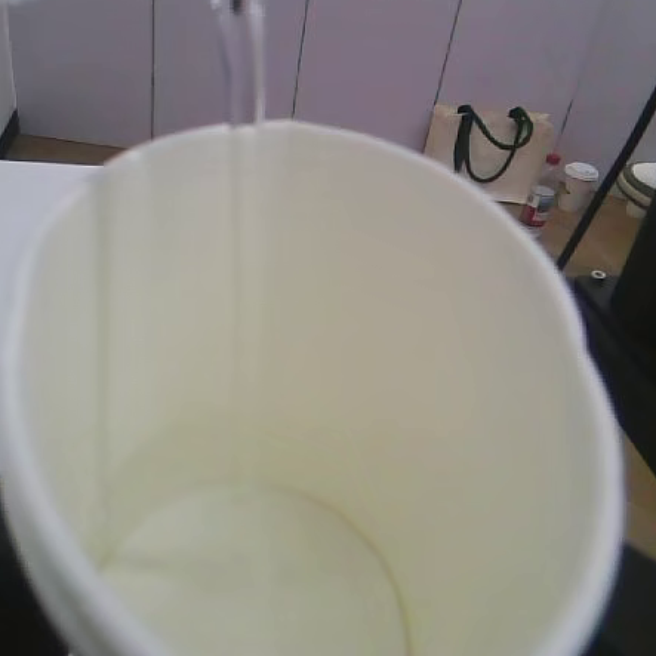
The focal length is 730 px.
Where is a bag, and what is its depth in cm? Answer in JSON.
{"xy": [493, 148], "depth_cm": 218.4}
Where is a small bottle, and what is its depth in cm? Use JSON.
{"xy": [536, 208], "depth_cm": 214.9}
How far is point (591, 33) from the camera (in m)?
2.031
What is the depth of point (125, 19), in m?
1.914
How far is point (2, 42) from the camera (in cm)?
189.0
